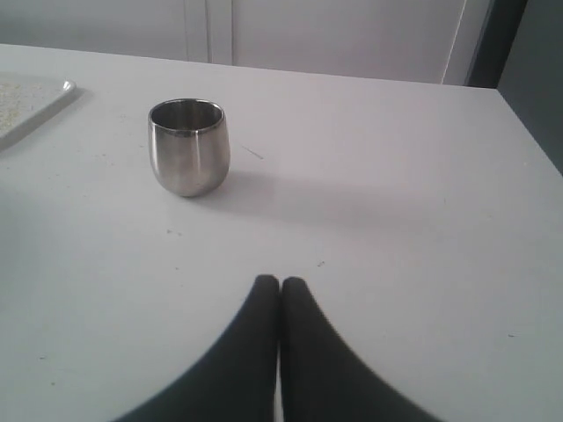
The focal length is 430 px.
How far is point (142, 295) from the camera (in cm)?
33.4
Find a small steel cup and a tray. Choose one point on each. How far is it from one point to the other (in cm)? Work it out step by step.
Small steel cup: pixel (189, 148), depth ≈ 36.9 cm
Tray: pixel (35, 101), depth ≈ 55.9 cm
Difference in the image plane ≈ 24.8 cm
Depth difference = 55.9 - 36.9 = 19.0 cm
Distance = sqrt(difference in the image plane^2 + depth difference^2) = sqrt(24.8^2 + 19.0^2) = 31.2 cm
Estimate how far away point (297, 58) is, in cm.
109.0
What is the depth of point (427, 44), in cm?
100.8
